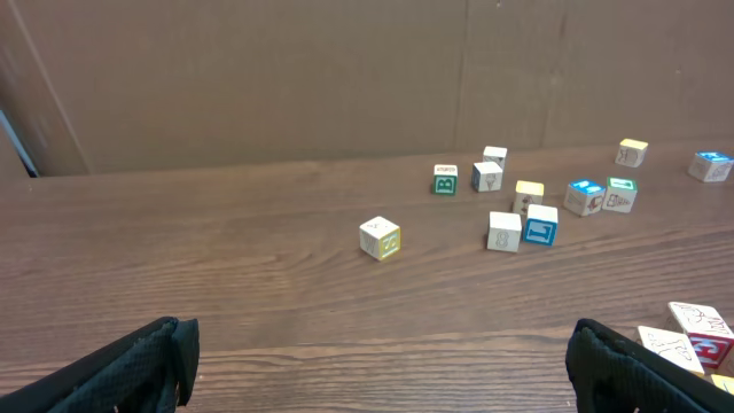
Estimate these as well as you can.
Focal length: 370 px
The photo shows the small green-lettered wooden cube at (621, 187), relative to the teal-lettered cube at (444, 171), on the right.
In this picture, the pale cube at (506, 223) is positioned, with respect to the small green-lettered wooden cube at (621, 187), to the left.
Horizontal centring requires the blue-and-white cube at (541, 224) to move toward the left.
